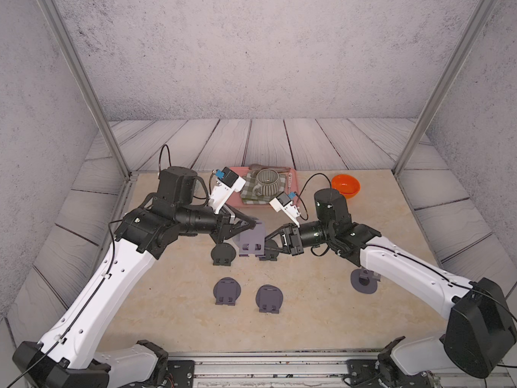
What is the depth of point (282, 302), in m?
0.877
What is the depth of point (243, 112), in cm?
106.1
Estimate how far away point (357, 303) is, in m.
0.888
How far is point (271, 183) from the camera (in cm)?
108.6
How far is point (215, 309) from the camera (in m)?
0.861
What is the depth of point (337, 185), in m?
1.142
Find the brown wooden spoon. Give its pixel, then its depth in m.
(256, 167), 1.240 m
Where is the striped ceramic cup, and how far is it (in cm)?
(268, 185), 108.1 cm
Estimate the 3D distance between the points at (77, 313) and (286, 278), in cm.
64.9
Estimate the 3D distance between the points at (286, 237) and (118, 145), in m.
0.841
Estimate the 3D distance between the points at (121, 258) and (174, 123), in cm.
75.1
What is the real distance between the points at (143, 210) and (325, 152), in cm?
88.1
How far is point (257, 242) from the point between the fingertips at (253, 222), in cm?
4.6
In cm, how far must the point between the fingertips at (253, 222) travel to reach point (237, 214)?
6.0
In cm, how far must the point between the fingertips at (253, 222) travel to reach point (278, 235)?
7.9
